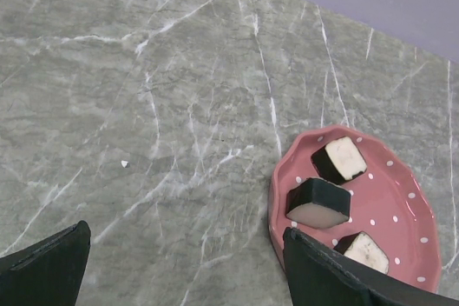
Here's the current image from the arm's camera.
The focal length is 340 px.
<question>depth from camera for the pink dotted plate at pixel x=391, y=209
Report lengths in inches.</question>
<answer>Approximately 13.7 in.</answer>
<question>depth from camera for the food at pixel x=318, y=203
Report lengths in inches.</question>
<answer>Approximately 10.5 in.</answer>
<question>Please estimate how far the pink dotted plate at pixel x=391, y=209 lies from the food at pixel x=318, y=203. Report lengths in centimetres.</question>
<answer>Looks like 13.4 cm.</answer>
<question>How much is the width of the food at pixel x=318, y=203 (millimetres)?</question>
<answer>Something like 50 mm.</answer>
